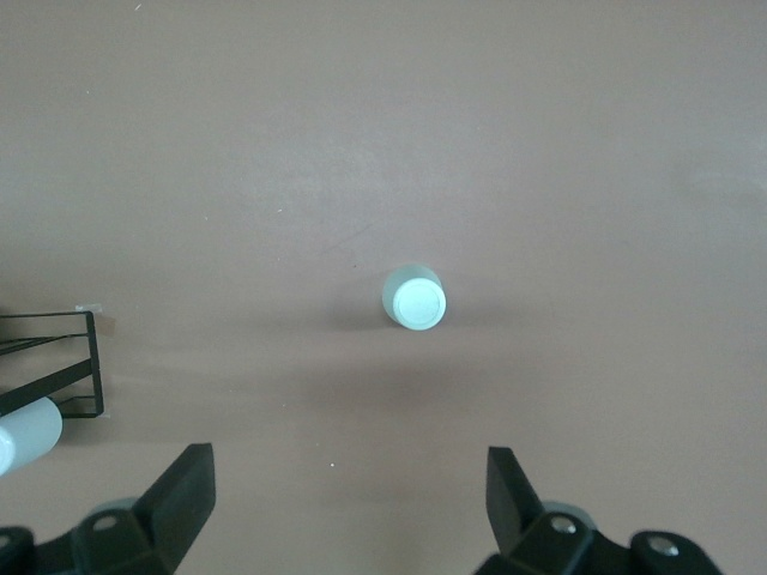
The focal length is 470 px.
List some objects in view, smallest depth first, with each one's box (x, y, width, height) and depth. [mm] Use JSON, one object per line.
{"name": "white paper roll", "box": [0, 398, 62, 78], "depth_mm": 452}
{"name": "black metal rack", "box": [0, 311, 104, 107], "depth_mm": 573}

